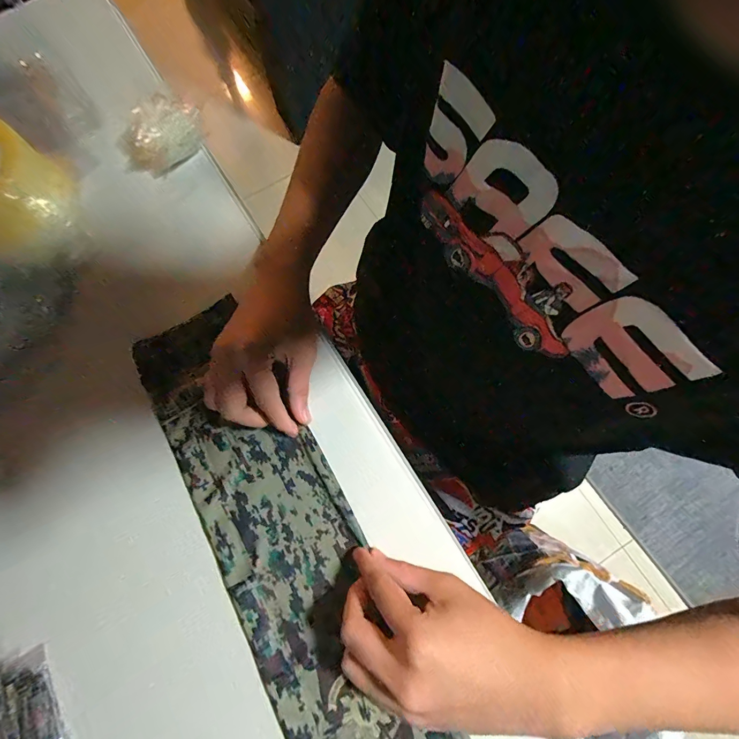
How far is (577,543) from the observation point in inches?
39.23

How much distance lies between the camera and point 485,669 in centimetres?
23.1

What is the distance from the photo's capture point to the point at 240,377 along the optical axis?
29.4 cm

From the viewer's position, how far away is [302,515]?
0.319 metres

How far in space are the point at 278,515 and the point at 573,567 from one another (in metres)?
0.457

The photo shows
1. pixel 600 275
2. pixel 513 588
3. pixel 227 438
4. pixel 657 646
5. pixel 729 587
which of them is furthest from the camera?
pixel 729 587

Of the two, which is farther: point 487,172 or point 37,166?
point 37,166

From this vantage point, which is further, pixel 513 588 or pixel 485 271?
pixel 513 588

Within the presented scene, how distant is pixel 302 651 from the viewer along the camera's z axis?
291 mm

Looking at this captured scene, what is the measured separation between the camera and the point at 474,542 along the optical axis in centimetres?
47.9

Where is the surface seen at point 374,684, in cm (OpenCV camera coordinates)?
(0.3, 20.1, 23.8)

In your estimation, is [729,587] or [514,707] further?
[729,587]

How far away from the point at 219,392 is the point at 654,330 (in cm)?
29.7

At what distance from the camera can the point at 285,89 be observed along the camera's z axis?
1.118m

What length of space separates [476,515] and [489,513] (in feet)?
0.053

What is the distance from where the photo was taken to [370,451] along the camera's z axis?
1.188 ft

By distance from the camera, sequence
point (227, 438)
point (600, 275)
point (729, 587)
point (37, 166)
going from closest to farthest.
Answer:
point (600, 275), point (227, 438), point (37, 166), point (729, 587)

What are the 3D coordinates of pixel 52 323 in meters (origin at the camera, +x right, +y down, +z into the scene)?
(-0.344, -0.050, 0.407)

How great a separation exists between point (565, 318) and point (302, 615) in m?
0.296

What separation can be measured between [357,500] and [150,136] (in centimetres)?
42.6

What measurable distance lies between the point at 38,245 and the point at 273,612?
456mm

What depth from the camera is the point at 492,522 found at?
1.579ft

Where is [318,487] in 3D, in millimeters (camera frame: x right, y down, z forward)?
(-44, 102, 324)
